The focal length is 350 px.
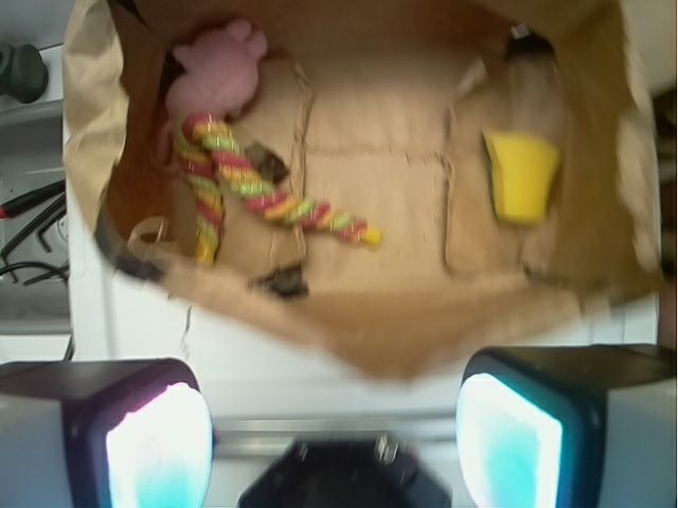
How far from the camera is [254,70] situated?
22.1 centimetres

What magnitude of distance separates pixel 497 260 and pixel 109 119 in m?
0.246

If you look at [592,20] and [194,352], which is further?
[194,352]

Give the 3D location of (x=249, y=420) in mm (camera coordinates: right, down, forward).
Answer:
(-54, 121, 258)

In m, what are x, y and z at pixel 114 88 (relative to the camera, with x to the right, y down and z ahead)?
(-0.083, -0.068, 0.133)

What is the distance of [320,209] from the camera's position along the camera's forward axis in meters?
0.228

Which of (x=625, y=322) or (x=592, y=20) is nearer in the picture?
(x=592, y=20)

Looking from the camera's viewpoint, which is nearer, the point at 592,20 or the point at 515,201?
the point at 592,20

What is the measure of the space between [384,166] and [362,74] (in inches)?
2.72

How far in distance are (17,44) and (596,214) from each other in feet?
1.520

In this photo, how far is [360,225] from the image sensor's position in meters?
0.242

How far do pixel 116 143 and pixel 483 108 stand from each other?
0.774 feet

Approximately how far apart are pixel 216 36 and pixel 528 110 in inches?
8.47

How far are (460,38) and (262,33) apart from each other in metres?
0.140

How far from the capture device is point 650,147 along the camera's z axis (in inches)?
5.62

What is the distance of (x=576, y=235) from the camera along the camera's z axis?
0.208 metres

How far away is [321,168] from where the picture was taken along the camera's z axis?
251 millimetres

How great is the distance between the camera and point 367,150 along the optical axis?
0.252 metres

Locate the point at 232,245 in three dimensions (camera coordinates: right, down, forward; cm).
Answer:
(-6.3, -1.0, 24.4)

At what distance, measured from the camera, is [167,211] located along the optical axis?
245 millimetres

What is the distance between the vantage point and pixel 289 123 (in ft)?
0.812
